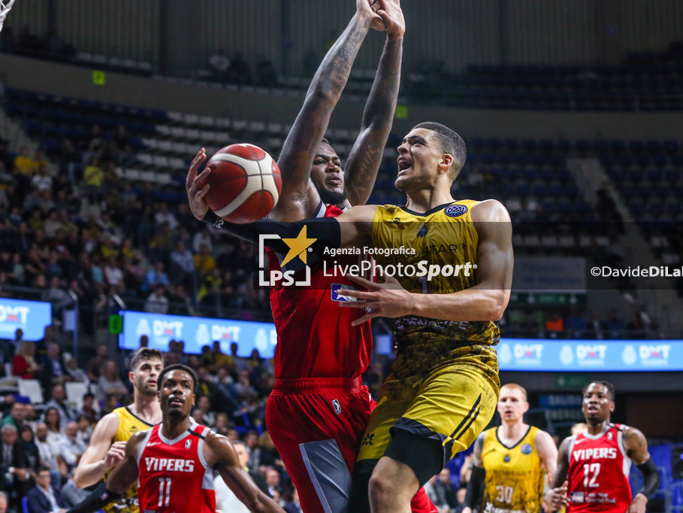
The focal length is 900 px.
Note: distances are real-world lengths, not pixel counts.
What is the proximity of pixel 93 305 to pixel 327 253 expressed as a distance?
10.1 meters

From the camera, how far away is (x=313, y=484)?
13.3ft

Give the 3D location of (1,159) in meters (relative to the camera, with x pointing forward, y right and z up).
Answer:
(15.61, -5.94, 1.70)

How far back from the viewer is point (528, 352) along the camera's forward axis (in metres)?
18.2

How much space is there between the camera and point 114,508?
6.28 m

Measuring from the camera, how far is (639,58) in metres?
25.6

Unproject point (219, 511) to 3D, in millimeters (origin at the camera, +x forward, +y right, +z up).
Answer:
(5730, -777, -1629)

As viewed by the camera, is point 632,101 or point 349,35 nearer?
point 349,35

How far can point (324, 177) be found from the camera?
456 cm

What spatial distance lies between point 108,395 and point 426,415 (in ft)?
28.5

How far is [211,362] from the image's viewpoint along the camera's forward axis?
46.9 ft

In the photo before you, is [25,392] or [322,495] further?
[25,392]

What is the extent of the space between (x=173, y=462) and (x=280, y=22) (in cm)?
1966

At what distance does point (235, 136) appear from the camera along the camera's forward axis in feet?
67.7

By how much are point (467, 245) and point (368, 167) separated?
113cm

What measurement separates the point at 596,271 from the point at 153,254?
10048mm

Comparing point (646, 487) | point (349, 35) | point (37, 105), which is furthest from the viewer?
point (37, 105)

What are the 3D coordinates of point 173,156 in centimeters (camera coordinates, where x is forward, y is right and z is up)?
(1969, -370, 220)

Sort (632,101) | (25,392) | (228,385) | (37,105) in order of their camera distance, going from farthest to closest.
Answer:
(632,101) → (37,105) → (228,385) → (25,392)

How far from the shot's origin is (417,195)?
4170 mm

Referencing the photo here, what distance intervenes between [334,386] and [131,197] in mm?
13355

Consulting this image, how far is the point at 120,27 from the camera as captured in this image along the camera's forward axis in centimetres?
2160
